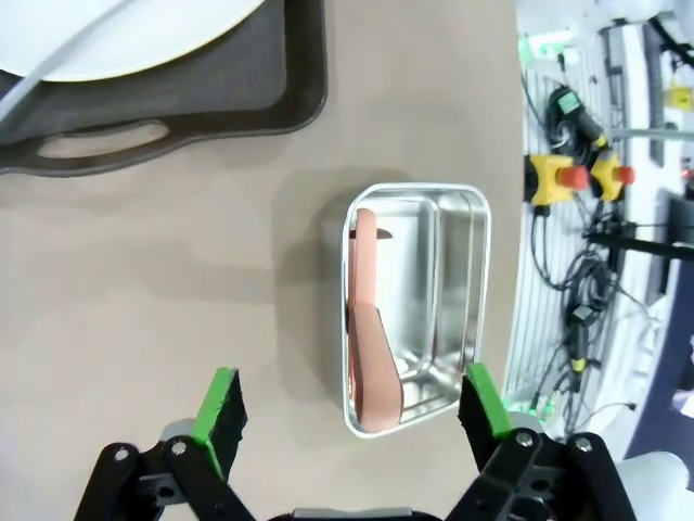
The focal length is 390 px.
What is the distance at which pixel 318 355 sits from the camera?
0.31 meters

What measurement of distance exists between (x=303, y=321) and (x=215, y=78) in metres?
0.18

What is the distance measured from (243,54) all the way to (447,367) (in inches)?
11.80

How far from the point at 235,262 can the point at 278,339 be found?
0.07 m

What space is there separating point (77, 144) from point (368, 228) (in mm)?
193

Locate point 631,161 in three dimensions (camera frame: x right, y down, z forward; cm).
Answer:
(65.8, -24.3, 71.5)

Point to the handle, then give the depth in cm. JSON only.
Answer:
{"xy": [368, 347], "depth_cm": 22.6}

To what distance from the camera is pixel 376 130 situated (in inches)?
11.51

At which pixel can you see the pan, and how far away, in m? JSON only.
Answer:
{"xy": [450, 305], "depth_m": 0.330}

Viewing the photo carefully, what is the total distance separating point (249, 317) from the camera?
10.77 inches

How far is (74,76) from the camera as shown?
16.5 cm

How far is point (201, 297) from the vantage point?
0.834ft

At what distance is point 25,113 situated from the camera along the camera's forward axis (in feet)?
0.56

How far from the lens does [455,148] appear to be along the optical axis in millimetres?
332

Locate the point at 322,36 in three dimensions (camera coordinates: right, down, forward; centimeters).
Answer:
(-1.5, -15.1, 22.7)

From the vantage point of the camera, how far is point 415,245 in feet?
1.08

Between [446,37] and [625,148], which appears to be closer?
[446,37]

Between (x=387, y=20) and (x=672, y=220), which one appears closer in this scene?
(x=387, y=20)

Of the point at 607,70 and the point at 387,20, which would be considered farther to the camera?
the point at 607,70
